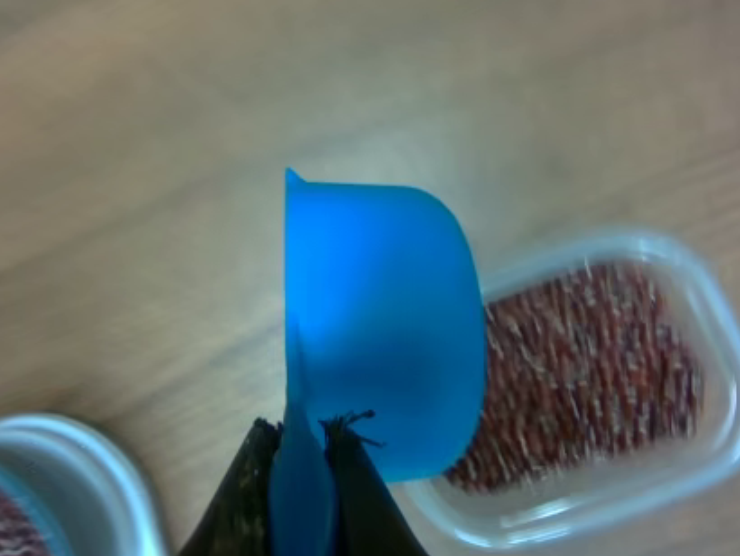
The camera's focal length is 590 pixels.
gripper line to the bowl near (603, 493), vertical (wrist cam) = down: 144 mm
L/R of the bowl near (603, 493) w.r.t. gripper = right
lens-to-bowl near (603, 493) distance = 265 mm
